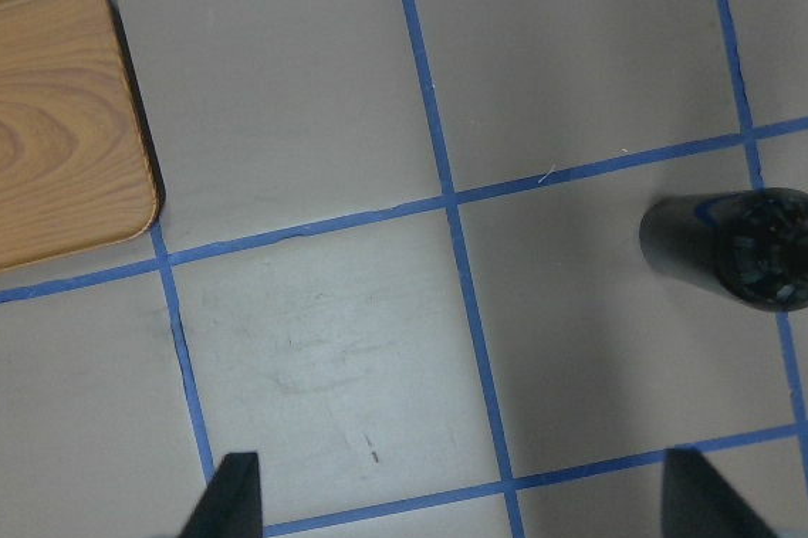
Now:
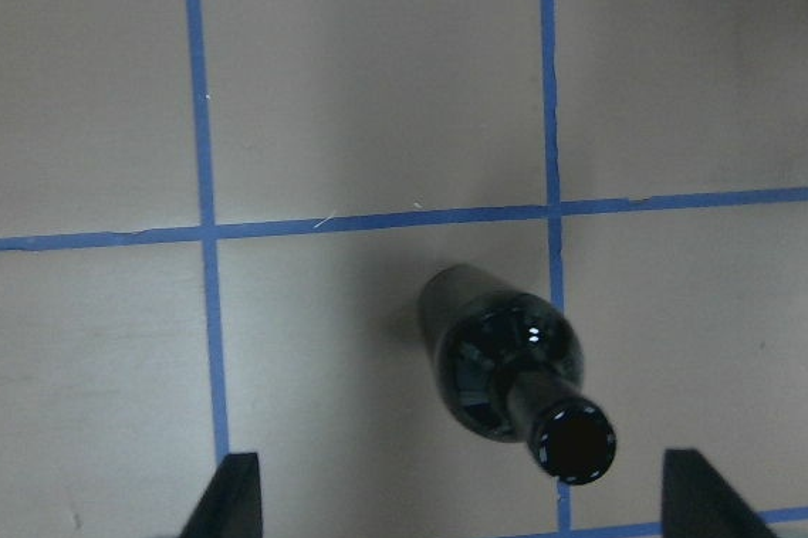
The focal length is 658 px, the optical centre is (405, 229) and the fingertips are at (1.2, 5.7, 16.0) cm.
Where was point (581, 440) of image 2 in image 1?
out of view
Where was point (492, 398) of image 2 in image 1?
[784, 269]
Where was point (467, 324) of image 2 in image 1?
[736, 222]
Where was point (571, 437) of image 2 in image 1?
out of view
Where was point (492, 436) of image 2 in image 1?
[770, 306]
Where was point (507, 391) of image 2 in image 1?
[798, 258]
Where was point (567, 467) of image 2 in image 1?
out of view
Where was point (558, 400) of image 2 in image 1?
out of view
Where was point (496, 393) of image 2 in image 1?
[787, 266]
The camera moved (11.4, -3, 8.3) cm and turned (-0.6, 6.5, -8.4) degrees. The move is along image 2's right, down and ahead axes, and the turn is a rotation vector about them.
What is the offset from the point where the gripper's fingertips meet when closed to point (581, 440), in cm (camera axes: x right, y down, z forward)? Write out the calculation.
Match in image 1: out of view, so can't triangulate
Depth by eye ~ 22.6 cm
Right of the camera = (x - centre x) * depth / focal length = (581 - 405) * 22.6 / 658 = 6.0 cm
Down from the camera = (y - centre y) * depth / focal length = (440 - 229) * 22.6 / 658 = 7.2 cm
From the fingertips = (right, down, depth) - fingertips = (6.0, 7.2, 22.6) - (1.2, 5.7, 16.0) = (4.8, 1.5, 6.6) cm
Is that point where the fingertips would close? no
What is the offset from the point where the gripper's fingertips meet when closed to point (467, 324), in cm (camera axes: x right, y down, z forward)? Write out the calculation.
Match in image 1: (736, 222)
Lens distortion: small
Corrected for the turn = (736, 222) rotated by (0.6, -6.5, 8.4) degrees = (645, 256)
Parallax in x = 645 - 467 = 178 px
Pixels from centre = 645 - 405 = 240 px
Depth = (focal length * move right - pixels from centre * move ahead) / parallax = (658 * 11.4 - 240 * 8.3) / 178 = (7501.2 - 1992) / 178 = 5509.2 / 178 = 31.0 cm
Right of the camera = (x - centre x) * depth / focal length = (467 - 405) * 31.0 / 658 = 2.9 cm
Down from the camera = (y - centre y) * depth / focal length = (324 - 229) * 31.0 / 658 = 4.5 cm
From the fingertips = (right, down, depth) - fingertips = (2.9, 4.5, 31.0) - (1.2, 5.7, 16.0) = (1.7, -1.2, 15.0) cm
Is that point where the fingertips would close? no
